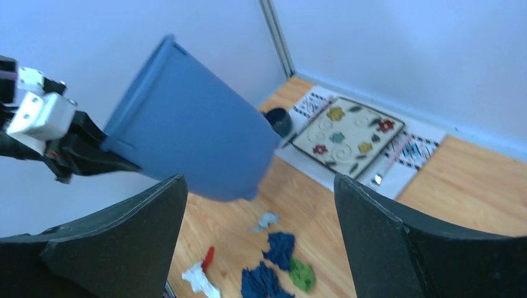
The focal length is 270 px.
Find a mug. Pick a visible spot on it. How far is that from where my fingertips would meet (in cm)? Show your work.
Where the fingertips would meet: at (250, 179), depth ≈ 14.9 cm
Mug: at (277, 120), depth ≈ 79.5 cm
Ahead = object depth − fingertip depth = 79.5 − 14.9 = 64.6 cm
Right of the fingertips ≈ 5.6 cm
Down from the fingertips ≈ -9.9 cm
Distance = √(ahead² + right² + down²) = √(64.6² + 5.6² + (-9.9)²) = 65.6 cm
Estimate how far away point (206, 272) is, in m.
0.623
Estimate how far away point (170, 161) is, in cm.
40.8
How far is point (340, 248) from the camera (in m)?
0.551
